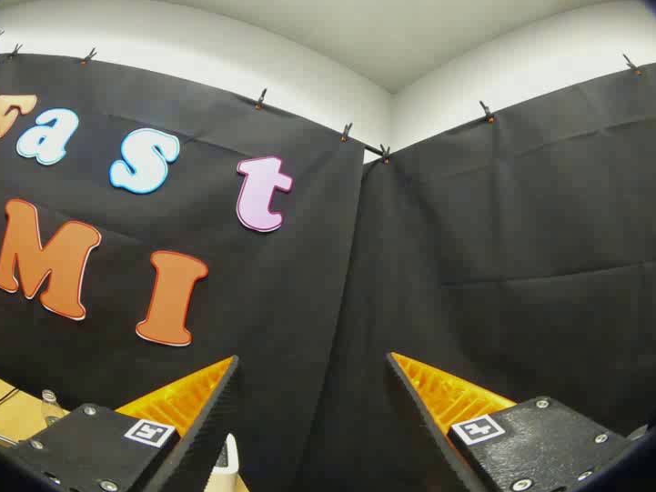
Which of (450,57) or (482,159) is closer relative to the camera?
(482,159)

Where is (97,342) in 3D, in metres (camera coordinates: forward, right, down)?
(0.560, -0.607, 0.307)

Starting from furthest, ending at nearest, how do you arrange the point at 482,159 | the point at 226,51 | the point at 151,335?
the point at 226,51
the point at 482,159
the point at 151,335

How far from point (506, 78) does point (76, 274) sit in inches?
101.49

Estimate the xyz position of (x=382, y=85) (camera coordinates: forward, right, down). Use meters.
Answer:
(2.531, 0.585, -1.840)

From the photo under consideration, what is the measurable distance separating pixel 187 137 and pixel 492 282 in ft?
3.763

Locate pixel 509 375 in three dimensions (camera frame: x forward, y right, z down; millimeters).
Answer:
(625, 508, 414)

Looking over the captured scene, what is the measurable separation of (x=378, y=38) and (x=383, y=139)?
3.550ft

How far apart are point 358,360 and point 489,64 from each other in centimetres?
244.0

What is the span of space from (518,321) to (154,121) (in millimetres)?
1372

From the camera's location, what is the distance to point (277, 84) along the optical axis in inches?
72.34

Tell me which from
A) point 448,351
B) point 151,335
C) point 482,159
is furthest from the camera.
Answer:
point 482,159

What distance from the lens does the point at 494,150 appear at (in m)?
0.984

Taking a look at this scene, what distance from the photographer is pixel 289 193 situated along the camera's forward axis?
104.8 cm

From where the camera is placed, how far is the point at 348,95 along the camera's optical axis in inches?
87.13

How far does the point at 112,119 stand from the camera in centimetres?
70.6

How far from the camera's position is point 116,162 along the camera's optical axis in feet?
2.311

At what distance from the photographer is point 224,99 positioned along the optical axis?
3.229ft

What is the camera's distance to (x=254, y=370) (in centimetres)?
79.4

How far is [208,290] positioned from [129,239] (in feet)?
0.943

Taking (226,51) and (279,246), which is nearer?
(279,246)

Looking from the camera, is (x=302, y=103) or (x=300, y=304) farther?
(x=302, y=103)

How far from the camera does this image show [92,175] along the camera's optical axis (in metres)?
0.652
